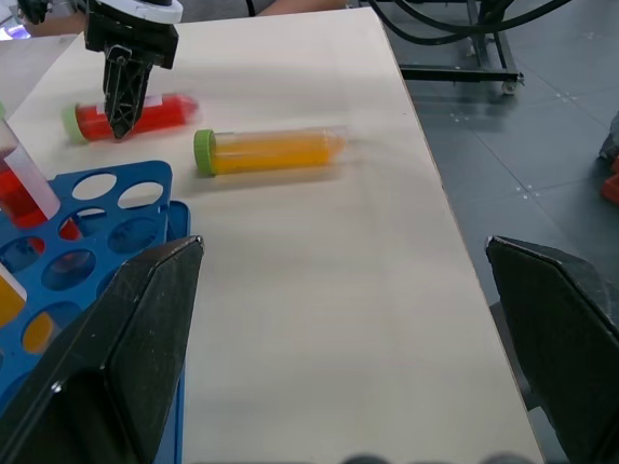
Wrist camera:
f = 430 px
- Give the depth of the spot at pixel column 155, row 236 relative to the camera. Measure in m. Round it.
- ~0.24 m
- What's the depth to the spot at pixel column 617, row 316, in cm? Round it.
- ~6 cm
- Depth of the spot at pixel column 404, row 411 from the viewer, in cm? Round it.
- ~20 cm
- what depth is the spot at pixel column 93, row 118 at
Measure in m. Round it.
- ~0.37 m
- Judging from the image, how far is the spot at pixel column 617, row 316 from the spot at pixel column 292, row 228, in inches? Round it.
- ~9 in
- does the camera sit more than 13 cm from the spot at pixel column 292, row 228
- Yes
